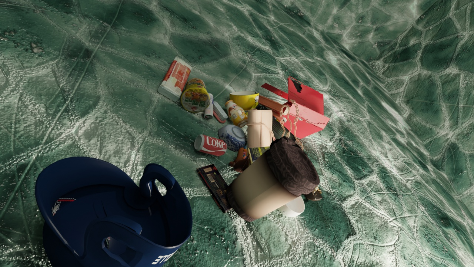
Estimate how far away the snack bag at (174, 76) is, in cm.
121.9
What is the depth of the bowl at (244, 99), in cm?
135.3
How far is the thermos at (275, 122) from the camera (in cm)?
134.0
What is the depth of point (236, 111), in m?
1.248
